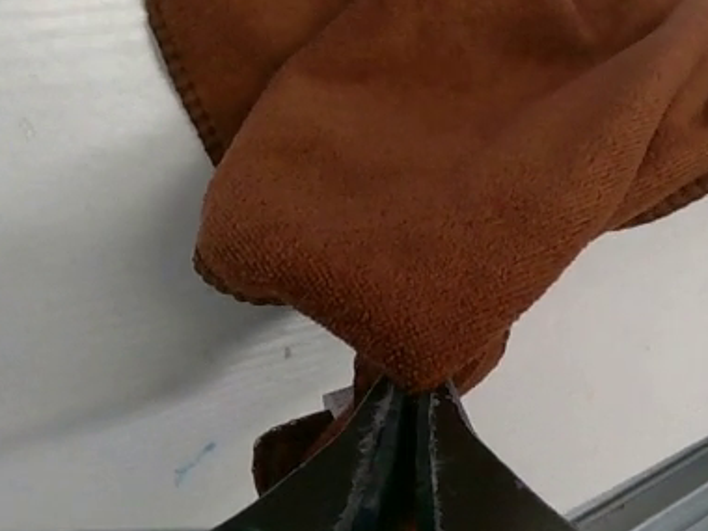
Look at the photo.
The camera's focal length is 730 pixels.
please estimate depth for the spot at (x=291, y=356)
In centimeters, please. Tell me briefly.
The spot at (x=291, y=356) sits 23.6 centimeters from the camera.
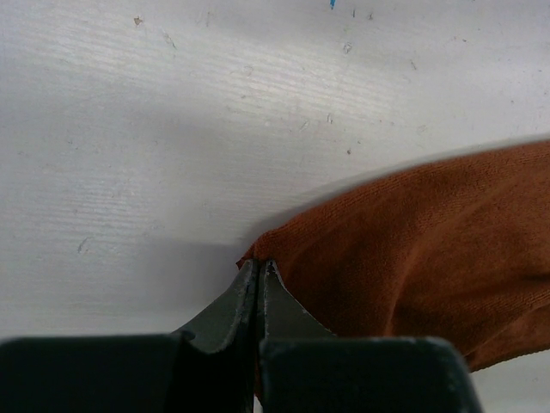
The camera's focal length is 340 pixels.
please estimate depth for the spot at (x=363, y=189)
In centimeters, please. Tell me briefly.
The spot at (x=363, y=189) sits 16.0 centimeters from the camera.
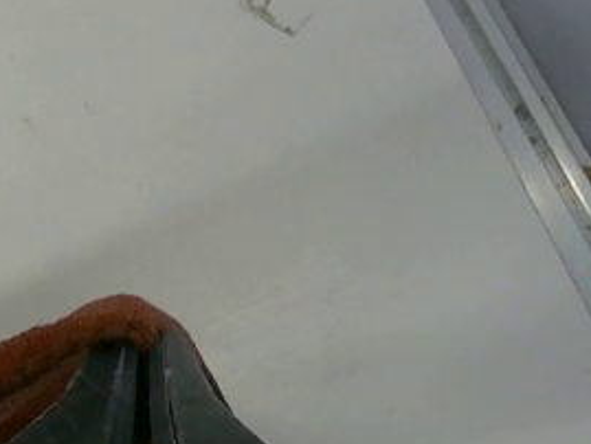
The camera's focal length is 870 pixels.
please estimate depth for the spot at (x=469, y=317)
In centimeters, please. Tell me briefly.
The spot at (x=469, y=317) sits 52.1 centimeters from the camera.
